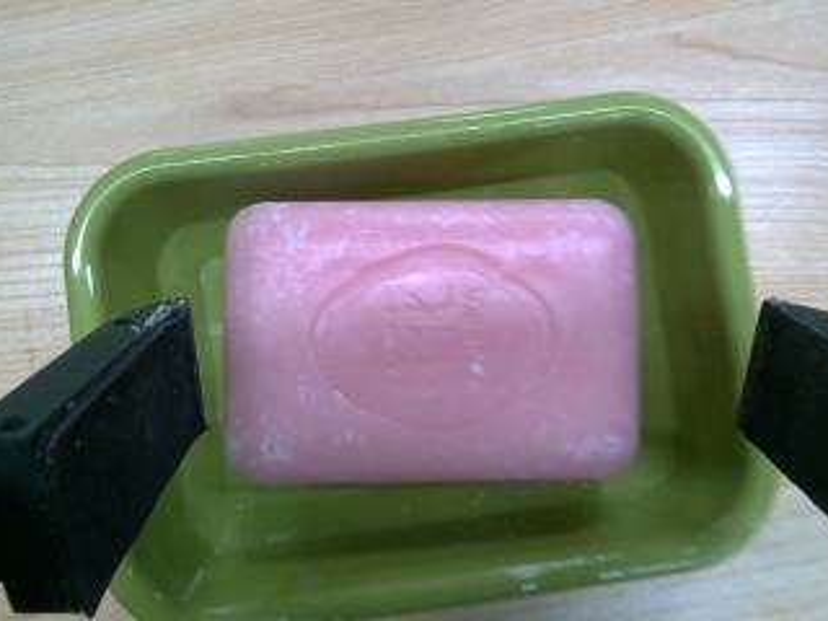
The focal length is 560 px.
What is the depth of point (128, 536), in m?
0.071
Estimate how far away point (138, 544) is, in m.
0.105
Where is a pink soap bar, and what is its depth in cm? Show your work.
Location: (433, 340)
Edges: (225, 344), (636, 339)
Size in the image = sqrt((636 - 225)^2 + (344 - 339)^2) = 411 px
Physical size: about 7.5 cm
Distance from the camera = focal length * physical size / size in the image = 560 * 7.5 / 411 = 10.2 cm
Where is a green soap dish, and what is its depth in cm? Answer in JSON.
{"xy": [122, 221], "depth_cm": 11.1}
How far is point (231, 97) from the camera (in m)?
0.146
